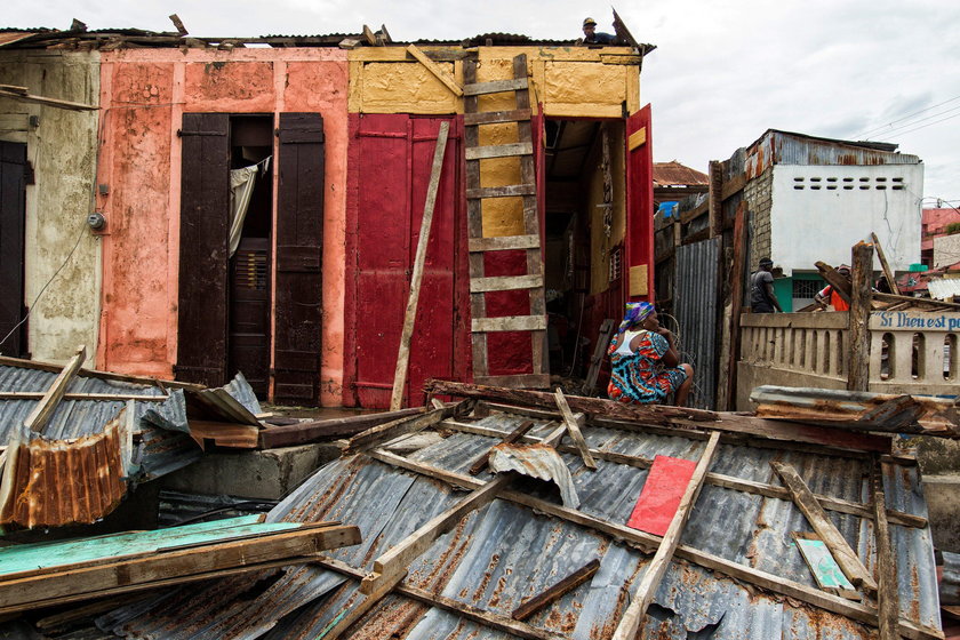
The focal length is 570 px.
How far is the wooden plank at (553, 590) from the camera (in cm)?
250.2
